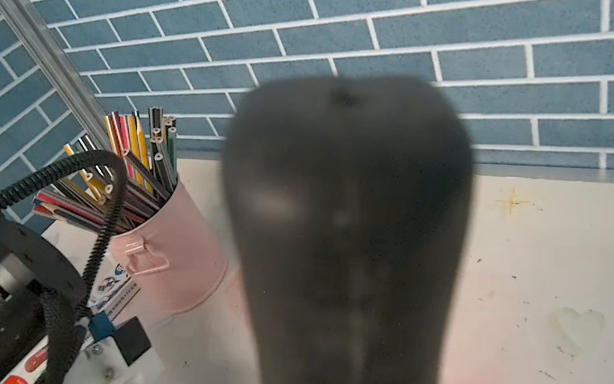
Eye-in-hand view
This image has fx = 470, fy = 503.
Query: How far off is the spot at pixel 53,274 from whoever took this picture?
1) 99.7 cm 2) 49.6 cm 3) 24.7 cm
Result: 3
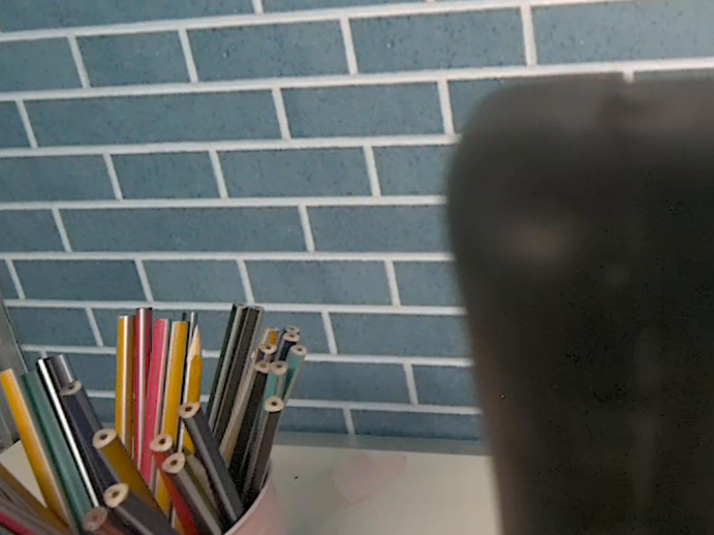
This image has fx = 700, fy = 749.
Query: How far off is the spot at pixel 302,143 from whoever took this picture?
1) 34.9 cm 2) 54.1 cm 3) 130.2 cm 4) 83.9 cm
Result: 2
